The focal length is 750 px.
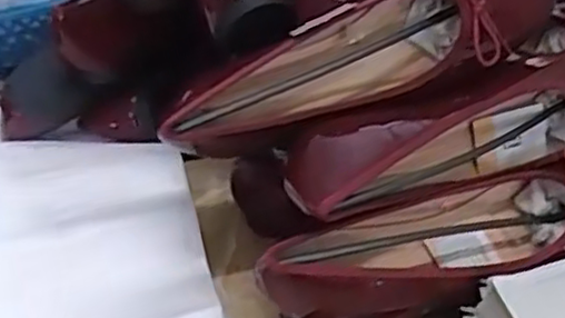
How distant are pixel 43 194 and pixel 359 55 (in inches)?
10.79

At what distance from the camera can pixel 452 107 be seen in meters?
0.451

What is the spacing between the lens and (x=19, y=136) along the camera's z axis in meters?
0.635

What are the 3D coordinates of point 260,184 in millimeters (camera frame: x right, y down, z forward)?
(-16, 19, 563)

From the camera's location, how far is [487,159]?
0.483m

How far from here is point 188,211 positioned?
0.556 m

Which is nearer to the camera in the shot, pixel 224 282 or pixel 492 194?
pixel 492 194

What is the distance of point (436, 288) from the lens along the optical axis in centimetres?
43.5

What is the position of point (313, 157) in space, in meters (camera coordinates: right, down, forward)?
(0.019, -0.001, 0.457)

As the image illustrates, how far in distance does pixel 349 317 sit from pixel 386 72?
156 millimetres

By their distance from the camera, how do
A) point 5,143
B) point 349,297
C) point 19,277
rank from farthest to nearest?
point 5,143 → point 19,277 → point 349,297

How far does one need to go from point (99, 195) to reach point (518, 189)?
30.7cm

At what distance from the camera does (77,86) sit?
635 mm

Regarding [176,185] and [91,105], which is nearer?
[176,185]

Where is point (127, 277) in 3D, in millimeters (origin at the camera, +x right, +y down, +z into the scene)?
(-103, 79, 515)

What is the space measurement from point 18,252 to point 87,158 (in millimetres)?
99

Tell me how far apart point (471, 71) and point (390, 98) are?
5.2 cm

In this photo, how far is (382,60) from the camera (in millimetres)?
472

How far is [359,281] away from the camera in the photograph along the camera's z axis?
17.13 inches

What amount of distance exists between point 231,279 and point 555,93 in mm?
265

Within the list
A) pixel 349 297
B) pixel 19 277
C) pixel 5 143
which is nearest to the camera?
pixel 349 297

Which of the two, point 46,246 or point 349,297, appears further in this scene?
point 46,246

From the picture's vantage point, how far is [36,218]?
57.0cm
